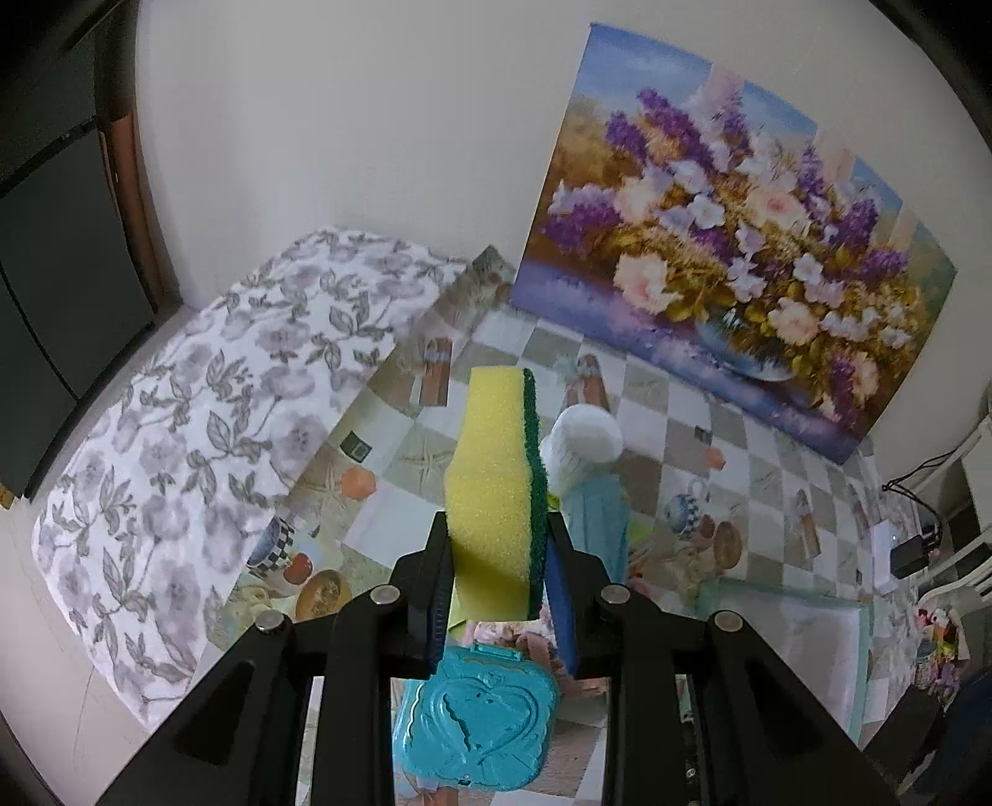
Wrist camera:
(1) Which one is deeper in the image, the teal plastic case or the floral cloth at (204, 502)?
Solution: floral cloth
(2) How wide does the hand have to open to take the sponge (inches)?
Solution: 1
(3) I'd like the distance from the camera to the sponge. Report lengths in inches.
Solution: 4
